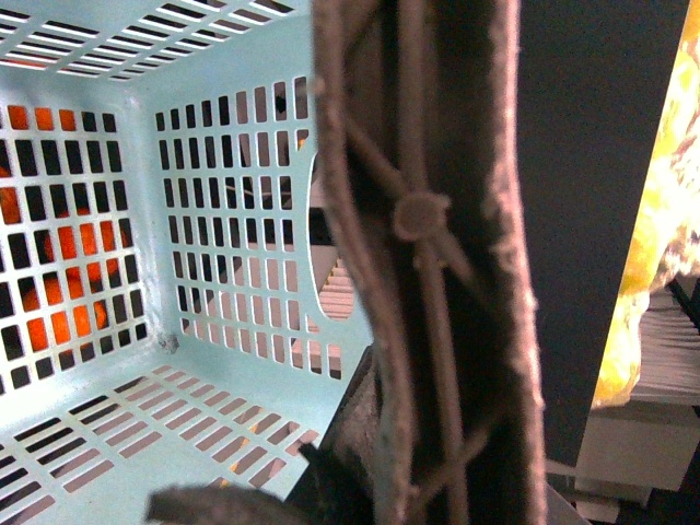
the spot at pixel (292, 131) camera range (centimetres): 25.8
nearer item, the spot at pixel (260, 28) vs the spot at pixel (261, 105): spot at pixel (260, 28)
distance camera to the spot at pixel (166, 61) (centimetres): 26.9
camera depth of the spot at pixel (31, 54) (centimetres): 23.0
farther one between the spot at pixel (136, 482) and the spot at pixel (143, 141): spot at pixel (143, 141)
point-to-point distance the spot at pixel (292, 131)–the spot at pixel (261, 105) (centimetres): 3.9
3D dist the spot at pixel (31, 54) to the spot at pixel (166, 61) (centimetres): 6.9
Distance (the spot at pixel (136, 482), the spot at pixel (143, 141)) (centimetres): 22.6
